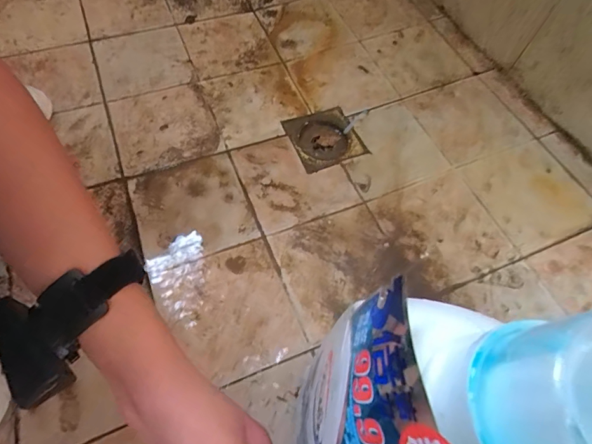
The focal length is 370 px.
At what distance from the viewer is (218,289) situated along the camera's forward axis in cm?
43.5

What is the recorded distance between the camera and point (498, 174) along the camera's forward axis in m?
0.542

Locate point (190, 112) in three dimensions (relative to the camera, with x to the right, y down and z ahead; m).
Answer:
(-0.163, -0.169, 0.551)

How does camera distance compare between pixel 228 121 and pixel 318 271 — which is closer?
pixel 318 271

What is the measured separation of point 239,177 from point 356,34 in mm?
364

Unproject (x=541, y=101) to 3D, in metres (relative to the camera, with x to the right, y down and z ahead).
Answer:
(0.376, -0.186, 0.578)

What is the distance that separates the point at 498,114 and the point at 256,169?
1.276ft

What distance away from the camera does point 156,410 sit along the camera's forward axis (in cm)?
21.2

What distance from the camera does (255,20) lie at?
660 mm

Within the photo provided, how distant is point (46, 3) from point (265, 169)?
0.534 m

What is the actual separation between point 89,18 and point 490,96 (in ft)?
2.304

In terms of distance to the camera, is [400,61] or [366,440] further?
[400,61]

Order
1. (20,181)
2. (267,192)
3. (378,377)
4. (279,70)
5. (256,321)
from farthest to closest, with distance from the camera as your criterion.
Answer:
(279,70) → (267,192) → (256,321) → (20,181) → (378,377)

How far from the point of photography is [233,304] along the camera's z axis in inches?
16.98

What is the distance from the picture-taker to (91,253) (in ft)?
0.767

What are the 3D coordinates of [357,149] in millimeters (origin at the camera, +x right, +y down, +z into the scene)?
(92, -110, 553)

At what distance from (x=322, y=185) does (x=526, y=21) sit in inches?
16.13

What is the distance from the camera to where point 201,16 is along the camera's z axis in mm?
648

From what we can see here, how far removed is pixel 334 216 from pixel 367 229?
4.7 centimetres

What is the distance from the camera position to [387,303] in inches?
5.99

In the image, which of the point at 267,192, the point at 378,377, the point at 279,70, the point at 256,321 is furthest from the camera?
the point at 279,70

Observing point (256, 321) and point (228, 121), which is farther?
point (228, 121)

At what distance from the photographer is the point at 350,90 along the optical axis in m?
0.597
